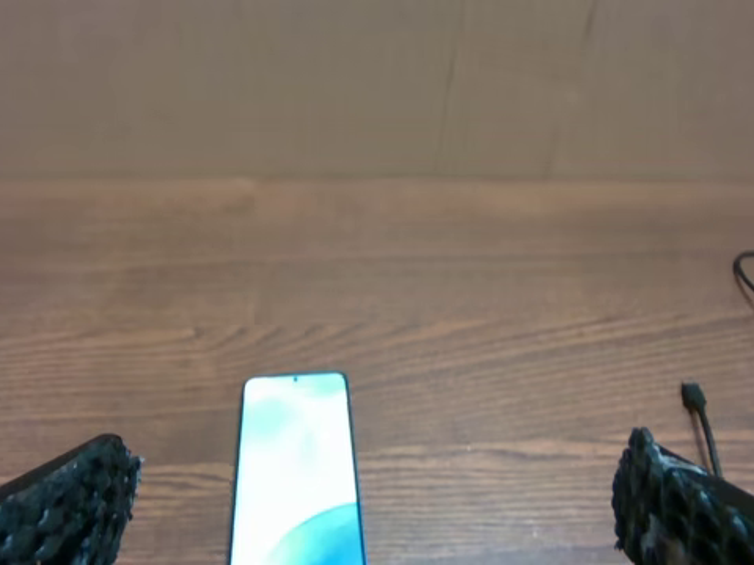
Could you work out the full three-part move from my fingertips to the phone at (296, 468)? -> 5.3 centimetres left, 17.1 centimetres down and 16.4 centimetres forward
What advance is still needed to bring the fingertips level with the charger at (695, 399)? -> approximately 23.4 centimetres
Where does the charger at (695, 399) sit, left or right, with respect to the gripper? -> right
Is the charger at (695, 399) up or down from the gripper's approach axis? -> down
